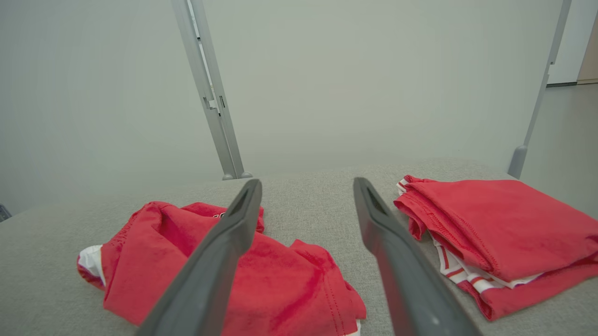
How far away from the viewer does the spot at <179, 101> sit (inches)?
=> 28.0 in
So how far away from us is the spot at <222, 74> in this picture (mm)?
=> 674 mm
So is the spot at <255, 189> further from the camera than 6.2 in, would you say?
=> no
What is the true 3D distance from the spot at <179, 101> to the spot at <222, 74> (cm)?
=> 16.7 cm
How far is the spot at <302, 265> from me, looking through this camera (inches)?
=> 8.8 in
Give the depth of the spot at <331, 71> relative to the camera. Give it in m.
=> 0.662 m
